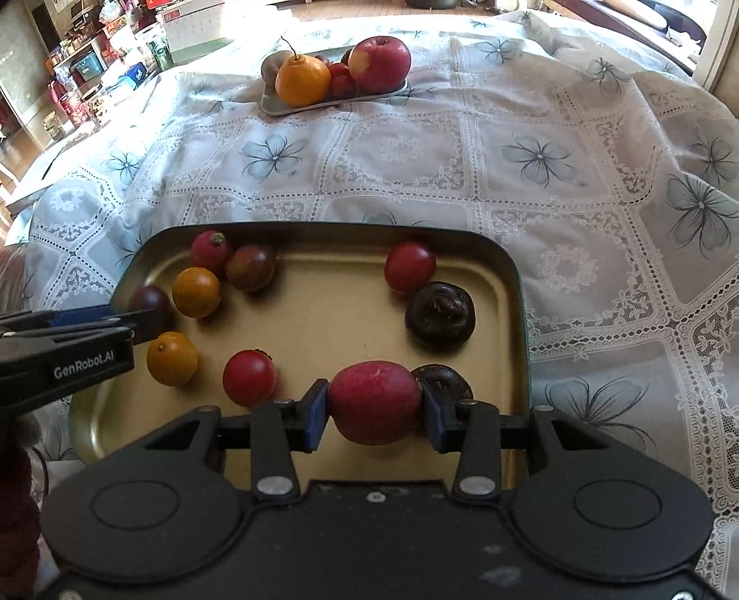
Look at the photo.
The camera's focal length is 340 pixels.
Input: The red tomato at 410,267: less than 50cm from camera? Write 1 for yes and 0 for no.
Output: 1
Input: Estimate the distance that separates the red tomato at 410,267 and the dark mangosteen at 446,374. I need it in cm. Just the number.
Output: 7.5
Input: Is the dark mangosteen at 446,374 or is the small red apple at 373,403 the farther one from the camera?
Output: dark mangosteen
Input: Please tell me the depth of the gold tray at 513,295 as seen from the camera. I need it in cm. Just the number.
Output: 21.5
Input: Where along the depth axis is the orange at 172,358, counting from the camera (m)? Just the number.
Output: 0.198
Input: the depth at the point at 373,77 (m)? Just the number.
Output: 0.338
